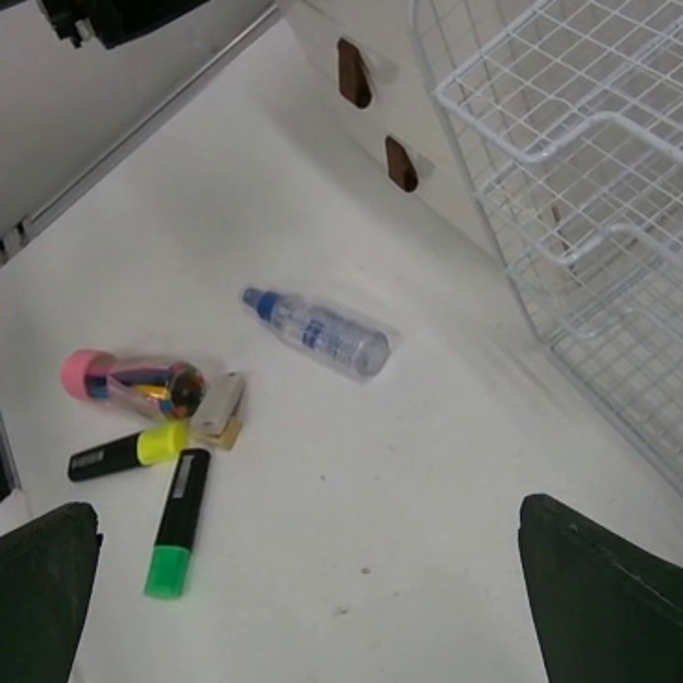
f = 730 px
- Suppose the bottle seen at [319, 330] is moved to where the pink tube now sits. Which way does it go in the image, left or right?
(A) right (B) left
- B
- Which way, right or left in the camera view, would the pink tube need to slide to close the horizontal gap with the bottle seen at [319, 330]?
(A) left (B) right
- B
